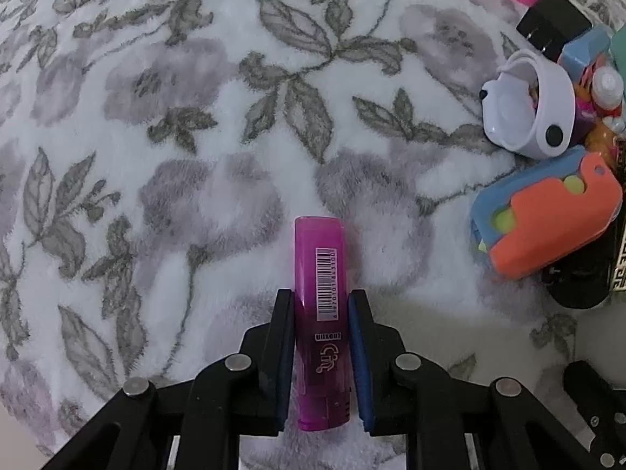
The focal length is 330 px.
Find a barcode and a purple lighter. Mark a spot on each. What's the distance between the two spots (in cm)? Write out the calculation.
Barcode: pixel (326, 257), depth: about 11.8 cm
Purple lighter: pixel (323, 373), depth: about 10.4 cm
Offset in the image plane: about 3.9 cm
Depth offset = 11.8 - 10.4 = 1.4 cm
Distance = sqrt(offset in the image plane^2 + depth offset^2) = sqrt(3.9^2 + 1.4^2) = 4.1 cm
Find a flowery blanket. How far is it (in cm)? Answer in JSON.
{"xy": [233, 46], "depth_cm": 15.6}
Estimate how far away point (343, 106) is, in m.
0.149
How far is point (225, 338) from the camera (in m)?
0.121
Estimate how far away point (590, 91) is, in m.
0.132
